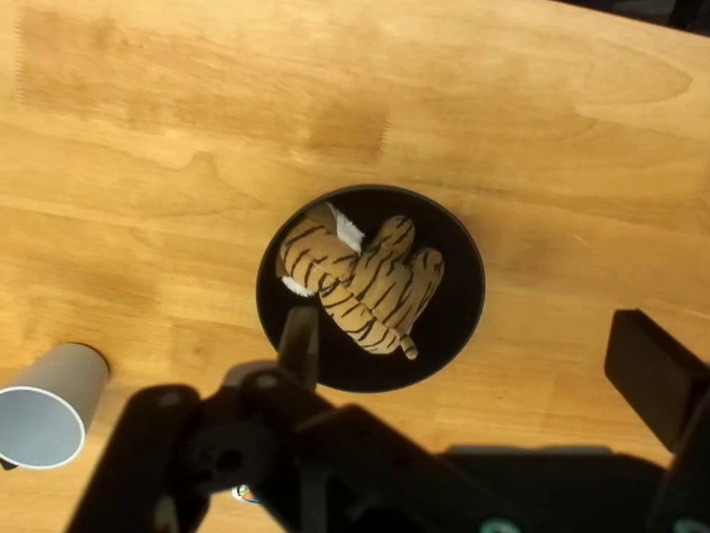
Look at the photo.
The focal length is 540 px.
How big is the depth gap between the surface at (577, 175) and the striped stuffed animal at (383, 289) in m? Answer: 0.073 m.
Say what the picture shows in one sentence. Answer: The picture shows a view from a gripper's camera looking down at a striped stuffed animal in a black bowl on a wooden table, with a grey cup nearby.
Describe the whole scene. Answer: A striped plush tiger lies in a round black bowl on a light wooden table. A grey cup is tipped on its side to the left, with its opening facing the camera. Dark parts of a gripper cover much of the lower part of the view.
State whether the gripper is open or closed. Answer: The gripper is open, with its fingers spread wide apart.
